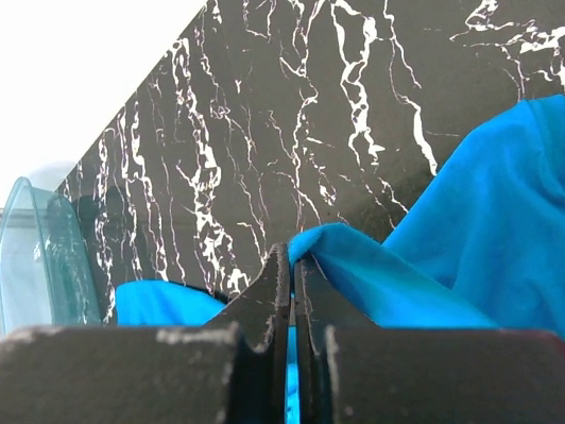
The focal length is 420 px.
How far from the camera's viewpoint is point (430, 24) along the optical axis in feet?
0.92

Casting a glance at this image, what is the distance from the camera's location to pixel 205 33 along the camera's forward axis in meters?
0.48

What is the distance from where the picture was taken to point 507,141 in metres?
0.21

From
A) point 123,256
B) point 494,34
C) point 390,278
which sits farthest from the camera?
point 123,256

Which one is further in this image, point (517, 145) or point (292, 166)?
point (292, 166)

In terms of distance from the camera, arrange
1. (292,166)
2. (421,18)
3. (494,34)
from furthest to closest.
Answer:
1. (292,166)
2. (421,18)
3. (494,34)

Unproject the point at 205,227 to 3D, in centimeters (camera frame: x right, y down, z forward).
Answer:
(-8.3, 1.7, 45.5)

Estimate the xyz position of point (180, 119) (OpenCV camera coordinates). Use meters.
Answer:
(-0.124, -0.112, 0.505)

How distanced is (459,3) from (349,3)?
0.312 feet

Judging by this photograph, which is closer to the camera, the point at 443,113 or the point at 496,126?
the point at 496,126

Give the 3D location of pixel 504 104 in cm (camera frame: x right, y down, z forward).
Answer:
(13.5, -6.5, 24.4)

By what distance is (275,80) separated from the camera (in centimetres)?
38.9

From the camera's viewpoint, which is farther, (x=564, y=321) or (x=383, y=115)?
(x=383, y=115)

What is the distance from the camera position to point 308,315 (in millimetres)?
86

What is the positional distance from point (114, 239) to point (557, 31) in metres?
0.58

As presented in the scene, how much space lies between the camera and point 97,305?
646 millimetres

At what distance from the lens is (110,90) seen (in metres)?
0.59

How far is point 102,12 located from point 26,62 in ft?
0.39

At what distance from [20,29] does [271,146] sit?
1.036 feet

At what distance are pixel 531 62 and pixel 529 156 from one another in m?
0.07

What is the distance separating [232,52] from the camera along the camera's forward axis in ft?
1.44

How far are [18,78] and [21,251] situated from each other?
1.353 ft

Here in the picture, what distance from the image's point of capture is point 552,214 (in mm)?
206
